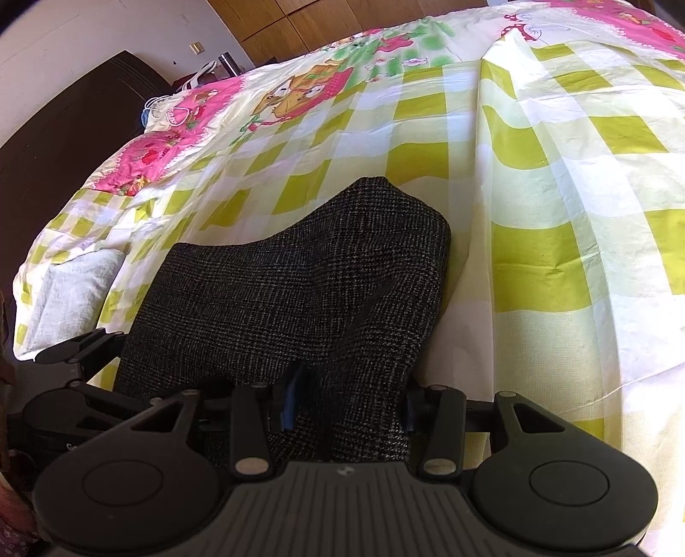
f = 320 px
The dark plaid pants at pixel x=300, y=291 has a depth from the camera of 15.8 centimetres.
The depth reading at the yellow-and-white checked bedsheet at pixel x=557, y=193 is 16.5 centimetres.
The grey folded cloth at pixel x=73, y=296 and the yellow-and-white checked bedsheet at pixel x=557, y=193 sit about 64.0 centimetres from each other.
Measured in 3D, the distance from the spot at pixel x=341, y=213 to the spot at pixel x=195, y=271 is 10.4 centimetres.
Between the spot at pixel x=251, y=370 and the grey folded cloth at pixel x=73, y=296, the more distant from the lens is the grey folded cloth at pixel x=73, y=296.
